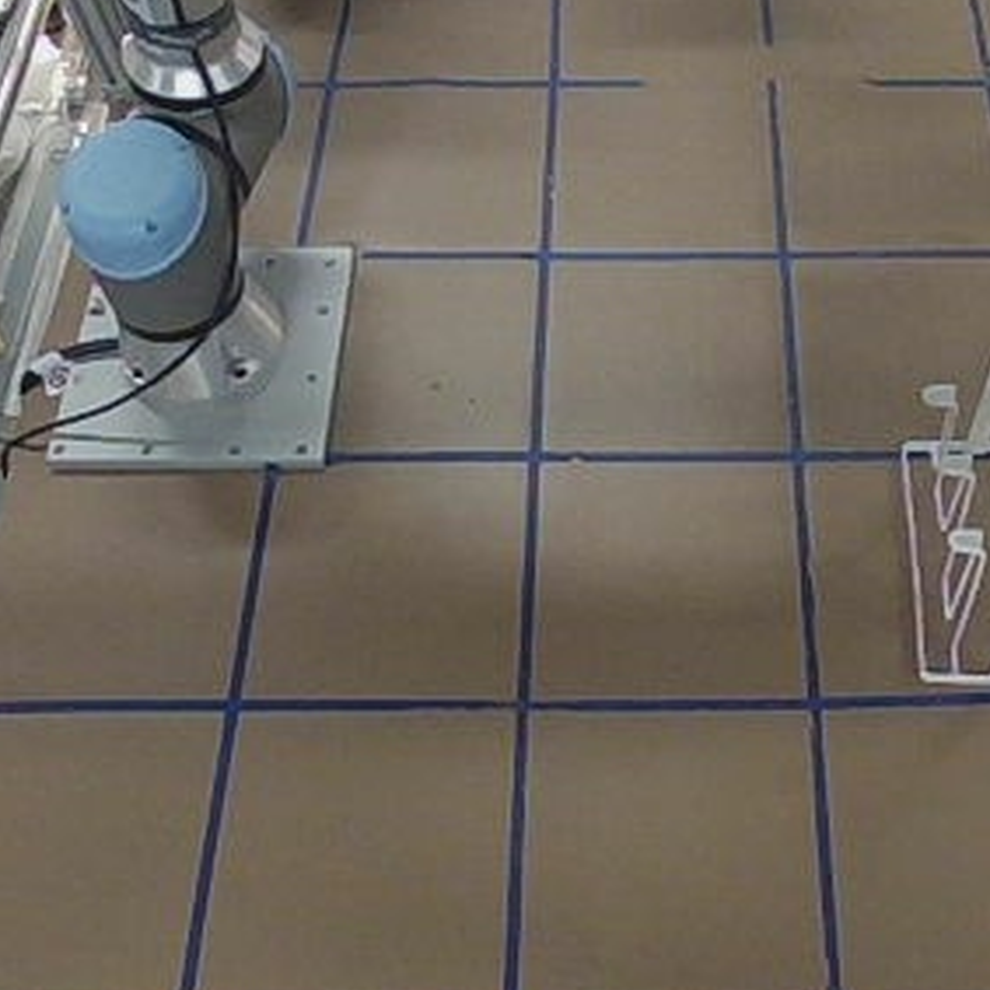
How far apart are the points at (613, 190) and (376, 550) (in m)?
0.471
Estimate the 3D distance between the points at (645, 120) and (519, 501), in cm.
49.1
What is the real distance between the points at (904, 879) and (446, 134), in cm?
89.9
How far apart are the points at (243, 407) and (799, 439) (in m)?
0.514
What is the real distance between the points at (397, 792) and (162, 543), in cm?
32.3
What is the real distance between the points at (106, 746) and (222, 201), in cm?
45.6
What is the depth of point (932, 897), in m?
0.982
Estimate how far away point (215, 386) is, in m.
1.172
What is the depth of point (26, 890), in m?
0.991
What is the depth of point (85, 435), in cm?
117.7
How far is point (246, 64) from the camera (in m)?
1.071
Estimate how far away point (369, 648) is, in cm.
108.9
